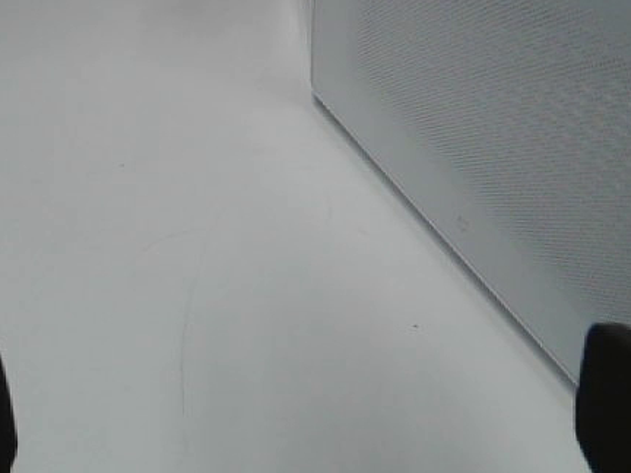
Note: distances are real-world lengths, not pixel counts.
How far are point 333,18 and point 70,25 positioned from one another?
0.845 feet

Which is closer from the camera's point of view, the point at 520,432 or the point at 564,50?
the point at 564,50

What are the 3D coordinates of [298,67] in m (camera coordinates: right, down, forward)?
(-0.013, -0.134, 0.573)

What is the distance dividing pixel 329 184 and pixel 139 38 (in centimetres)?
22.7

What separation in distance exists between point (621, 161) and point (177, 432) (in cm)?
24.7

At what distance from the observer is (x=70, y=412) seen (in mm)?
376

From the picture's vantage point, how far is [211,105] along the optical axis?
0.541m

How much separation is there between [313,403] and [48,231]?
206mm

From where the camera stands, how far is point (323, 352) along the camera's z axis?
40.4 cm

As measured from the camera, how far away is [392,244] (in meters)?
0.456

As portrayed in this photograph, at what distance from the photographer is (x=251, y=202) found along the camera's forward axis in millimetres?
478

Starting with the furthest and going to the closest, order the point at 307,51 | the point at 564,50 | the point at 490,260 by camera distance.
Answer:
the point at 307,51
the point at 490,260
the point at 564,50

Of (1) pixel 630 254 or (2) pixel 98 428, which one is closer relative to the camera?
(1) pixel 630 254

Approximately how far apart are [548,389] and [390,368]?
0.084 m

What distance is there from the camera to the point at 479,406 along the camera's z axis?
38.5 cm

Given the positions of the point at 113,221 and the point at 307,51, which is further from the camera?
the point at 307,51

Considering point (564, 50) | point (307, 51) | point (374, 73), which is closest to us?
point (564, 50)

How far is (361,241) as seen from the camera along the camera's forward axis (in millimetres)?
457

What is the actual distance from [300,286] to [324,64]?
170mm

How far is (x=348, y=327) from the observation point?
16.33 inches

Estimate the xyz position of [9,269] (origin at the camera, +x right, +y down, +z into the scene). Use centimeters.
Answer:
(-18.6, 2.0, 43.7)

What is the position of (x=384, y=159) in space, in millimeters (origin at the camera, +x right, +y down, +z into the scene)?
(46, -51, 481)

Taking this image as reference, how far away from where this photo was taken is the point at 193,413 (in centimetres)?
37.8
